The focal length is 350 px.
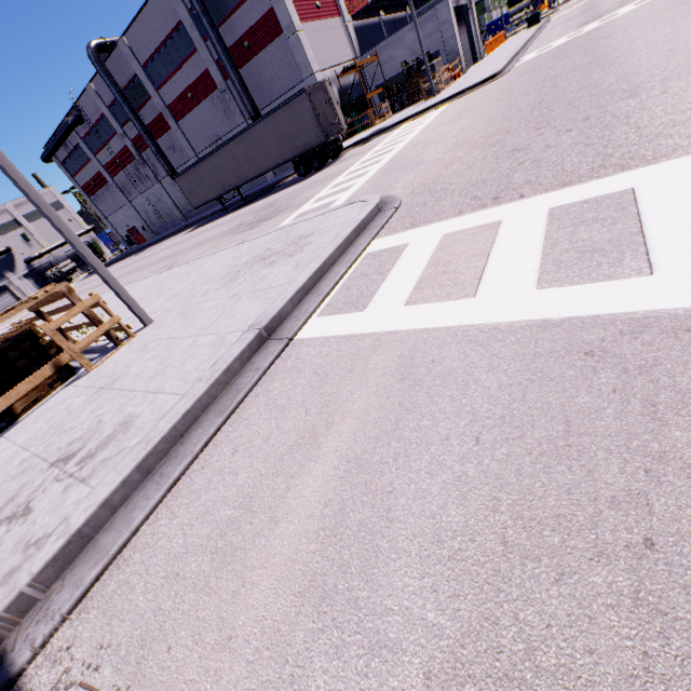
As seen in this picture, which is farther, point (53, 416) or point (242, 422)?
point (53, 416)

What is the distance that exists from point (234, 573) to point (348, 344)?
2393 mm

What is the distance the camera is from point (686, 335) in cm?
225

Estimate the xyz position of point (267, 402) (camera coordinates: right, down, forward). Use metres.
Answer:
(-0.86, 0.62, 3.80)

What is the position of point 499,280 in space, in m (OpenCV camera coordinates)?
(1.63, -0.69, 3.66)

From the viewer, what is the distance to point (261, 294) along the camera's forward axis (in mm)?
6020

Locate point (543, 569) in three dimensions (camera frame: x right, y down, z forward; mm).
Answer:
(940, 1063, 1639)

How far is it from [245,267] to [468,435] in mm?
7134

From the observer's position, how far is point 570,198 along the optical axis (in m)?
4.38

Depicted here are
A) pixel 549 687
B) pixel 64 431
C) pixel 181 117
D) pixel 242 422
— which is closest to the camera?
pixel 549 687

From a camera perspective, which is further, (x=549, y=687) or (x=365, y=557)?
(x=365, y=557)

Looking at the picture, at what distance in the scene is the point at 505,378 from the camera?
2615 mm

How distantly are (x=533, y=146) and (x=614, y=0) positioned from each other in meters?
29.3

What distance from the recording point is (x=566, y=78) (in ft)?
33.8

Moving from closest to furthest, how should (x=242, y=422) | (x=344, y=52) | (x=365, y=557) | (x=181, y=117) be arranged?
(x=365, y=557), (x=242, y=422), (x=344, y=52), (x=181, y=117)

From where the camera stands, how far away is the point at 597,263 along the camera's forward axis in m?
3.17

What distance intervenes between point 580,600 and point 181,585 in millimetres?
2448

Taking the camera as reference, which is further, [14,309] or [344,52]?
[344,52]

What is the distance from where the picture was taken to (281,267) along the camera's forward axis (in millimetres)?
6836

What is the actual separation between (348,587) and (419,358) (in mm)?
1910

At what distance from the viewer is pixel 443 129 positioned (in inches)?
512

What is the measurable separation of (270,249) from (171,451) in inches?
234

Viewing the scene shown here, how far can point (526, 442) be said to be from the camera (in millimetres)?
2158
